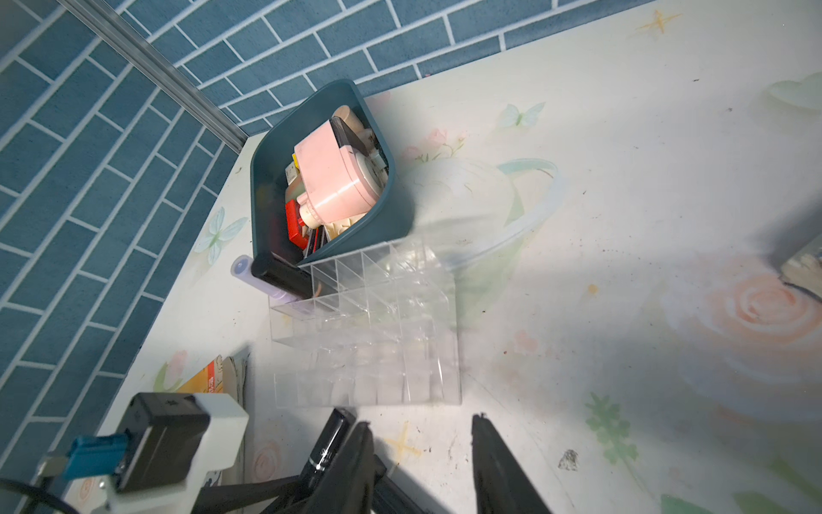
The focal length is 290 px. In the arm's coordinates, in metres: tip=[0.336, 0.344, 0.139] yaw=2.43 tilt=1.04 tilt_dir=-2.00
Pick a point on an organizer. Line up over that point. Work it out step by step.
Organizer: at (343, 372)
Going straight down, the gripper lands at: (496, 438)
Offset right in the picture ≈ -0.129 m
Offset up in the picture ≈ 0.049 m
Picture right, in the arm's axes = (cos(yaw), sin(yaw)) = (cos(2.43), sin(2.43)) = (-0.757, 0.653)
Picture up, in the arm's axes = (-sin(yaw), cos(yaw)) = (-0.653, -0.757)
Move = offset right × picture right + offset up × picture up = -0.129 × (-0.757, 0.653) + 0.049 × (-0.653, -0.757) = (0.066, -0.121) m
Target = tip + move = (0.336, 0.344) + (0.066, -0.121) = (0.402, 0.223) m
Distance to move = √(0.066² + (-0.121)²) = 0.138 m
Lined up already (within 0.02 m)? 0.138 ≥ 0.02, so no
